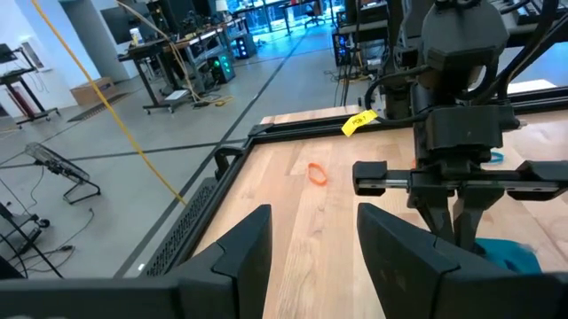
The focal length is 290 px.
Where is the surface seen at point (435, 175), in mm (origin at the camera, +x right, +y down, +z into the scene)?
(135, 12, 259)

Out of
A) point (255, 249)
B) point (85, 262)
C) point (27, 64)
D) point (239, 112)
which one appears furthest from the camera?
point (27, 64)

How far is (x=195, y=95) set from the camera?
4.22 meters

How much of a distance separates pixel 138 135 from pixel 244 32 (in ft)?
10.05

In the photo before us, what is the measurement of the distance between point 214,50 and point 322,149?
15.457 ft

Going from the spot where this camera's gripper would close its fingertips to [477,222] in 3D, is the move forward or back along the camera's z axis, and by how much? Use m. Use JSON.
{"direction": "forward", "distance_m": 0.136}

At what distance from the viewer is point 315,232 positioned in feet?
1.41

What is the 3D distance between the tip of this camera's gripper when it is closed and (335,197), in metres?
0.39

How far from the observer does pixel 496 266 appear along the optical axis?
5.9 cm

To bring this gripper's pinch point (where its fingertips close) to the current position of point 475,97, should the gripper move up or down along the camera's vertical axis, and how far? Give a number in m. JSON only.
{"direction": "up", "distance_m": 0.075}

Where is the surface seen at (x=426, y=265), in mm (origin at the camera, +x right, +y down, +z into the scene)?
(31, 23, 63)

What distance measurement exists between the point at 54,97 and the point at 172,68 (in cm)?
294.1

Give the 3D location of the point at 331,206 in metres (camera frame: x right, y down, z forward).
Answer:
(0.074, 0.072, 0.473)

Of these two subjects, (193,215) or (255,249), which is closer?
(255,249)

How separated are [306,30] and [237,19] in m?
1.49

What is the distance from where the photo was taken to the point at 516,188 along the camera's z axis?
253 mm

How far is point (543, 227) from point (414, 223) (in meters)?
0.15

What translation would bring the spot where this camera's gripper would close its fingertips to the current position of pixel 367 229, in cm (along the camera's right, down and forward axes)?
(1.7, 0.3, -1.5)

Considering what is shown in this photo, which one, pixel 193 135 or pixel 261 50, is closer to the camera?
pixel 193 135

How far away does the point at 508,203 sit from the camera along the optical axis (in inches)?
15.50

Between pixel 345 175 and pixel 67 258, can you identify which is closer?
pixel 345 175

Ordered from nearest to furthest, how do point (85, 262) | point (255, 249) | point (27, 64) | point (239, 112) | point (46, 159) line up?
point (255, 249), point (85, 262), point (46, 159), point (239, 112), point (27, 64)

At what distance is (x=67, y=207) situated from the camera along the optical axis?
2.43m

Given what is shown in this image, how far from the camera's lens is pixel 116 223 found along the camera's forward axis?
6.752ft

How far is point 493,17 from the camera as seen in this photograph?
217 millimetres

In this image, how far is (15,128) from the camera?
520.0 centimetres

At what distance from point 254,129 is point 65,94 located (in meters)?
6.45
